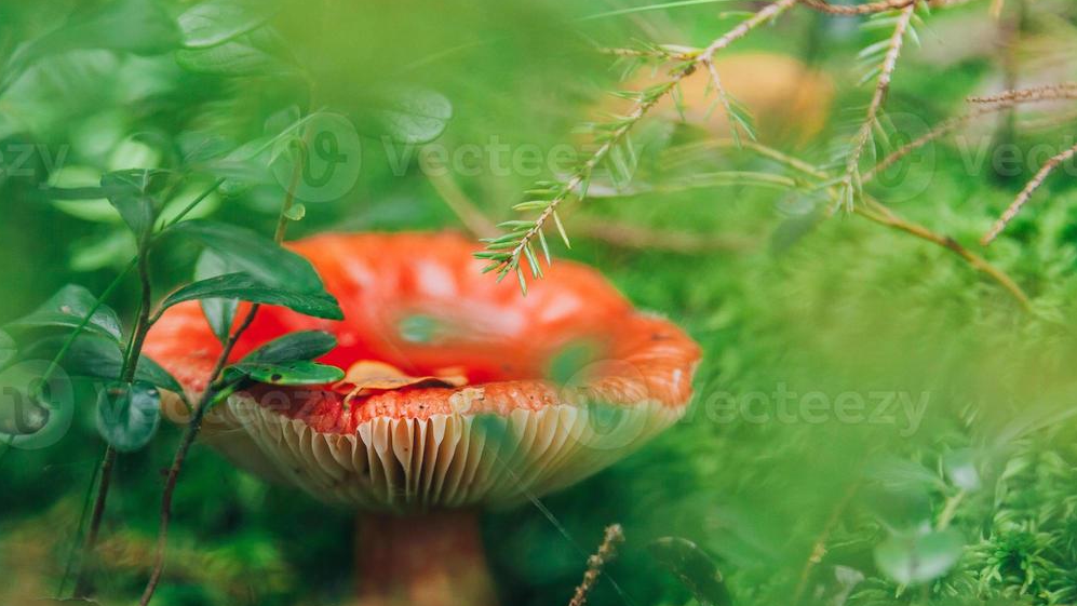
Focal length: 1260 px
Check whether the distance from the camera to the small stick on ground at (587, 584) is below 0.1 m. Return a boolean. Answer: False
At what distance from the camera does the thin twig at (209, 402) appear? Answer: Approx. 19.5 cm.
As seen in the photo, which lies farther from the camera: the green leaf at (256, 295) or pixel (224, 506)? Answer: Pixel (224, 506).
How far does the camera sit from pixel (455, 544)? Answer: Approx. 24.3 cm.
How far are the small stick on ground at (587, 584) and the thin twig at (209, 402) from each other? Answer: Approx. 6.5 cm.
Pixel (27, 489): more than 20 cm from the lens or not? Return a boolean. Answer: True
